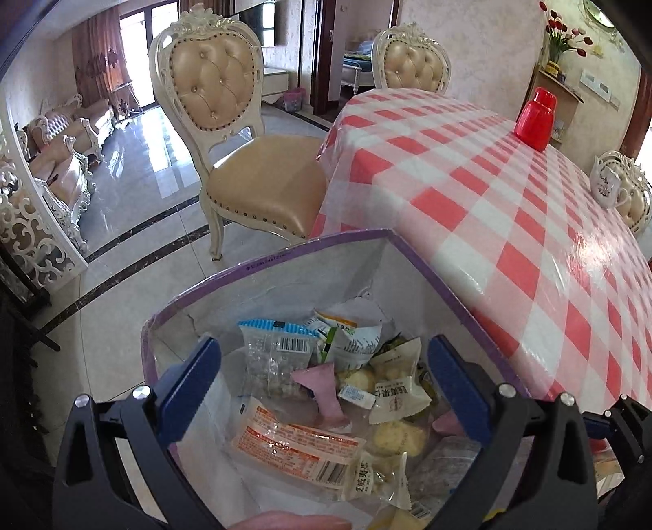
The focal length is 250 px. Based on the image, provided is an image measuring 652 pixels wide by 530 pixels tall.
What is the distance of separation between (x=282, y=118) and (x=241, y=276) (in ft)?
9.006

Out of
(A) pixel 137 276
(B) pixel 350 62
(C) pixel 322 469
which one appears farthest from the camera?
(B) pixel 350 62

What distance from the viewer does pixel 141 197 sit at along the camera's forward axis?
145.4 cm

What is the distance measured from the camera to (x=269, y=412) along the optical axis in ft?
0.595

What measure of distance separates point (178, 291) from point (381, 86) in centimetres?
143.6

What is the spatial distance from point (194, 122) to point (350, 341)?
82.1 cm

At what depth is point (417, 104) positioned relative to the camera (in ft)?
1.837

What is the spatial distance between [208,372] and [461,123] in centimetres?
72.5

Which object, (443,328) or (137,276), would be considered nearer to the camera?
(443,328)

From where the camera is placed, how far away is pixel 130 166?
1.753m

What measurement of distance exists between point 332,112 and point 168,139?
191.3 centimetres

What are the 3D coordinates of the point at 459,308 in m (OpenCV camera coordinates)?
(0.116, 0.034, 0.193)

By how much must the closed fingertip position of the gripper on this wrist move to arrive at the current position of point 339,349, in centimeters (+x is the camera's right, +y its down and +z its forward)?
(1.4, 4.0, 9.6)

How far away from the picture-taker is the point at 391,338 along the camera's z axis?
28.2cm

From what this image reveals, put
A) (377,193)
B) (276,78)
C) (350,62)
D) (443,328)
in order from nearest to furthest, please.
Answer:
(443,328), (377,193), (276,78), (350,62)

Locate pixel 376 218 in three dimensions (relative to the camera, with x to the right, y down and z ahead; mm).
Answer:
(57, -55, 268)

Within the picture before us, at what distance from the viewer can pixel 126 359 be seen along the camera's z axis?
0.783 metres

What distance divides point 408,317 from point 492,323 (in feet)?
0.343

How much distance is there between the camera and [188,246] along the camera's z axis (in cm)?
119.3

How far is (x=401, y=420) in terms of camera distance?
0.714ft

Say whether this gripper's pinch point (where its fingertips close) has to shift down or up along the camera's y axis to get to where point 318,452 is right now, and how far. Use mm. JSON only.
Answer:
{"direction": "down", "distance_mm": 117}

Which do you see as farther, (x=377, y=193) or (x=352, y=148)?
(x=352, y=148)

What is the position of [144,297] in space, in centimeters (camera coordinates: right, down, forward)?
(-87.4, 13.9, 97.9)

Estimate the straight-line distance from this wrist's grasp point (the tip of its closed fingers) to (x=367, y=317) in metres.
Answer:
0.185

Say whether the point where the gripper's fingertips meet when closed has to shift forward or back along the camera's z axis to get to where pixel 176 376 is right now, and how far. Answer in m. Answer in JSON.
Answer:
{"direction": "back", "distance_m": 0.058}

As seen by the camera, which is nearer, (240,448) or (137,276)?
(240,448)

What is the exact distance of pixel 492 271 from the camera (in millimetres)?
200
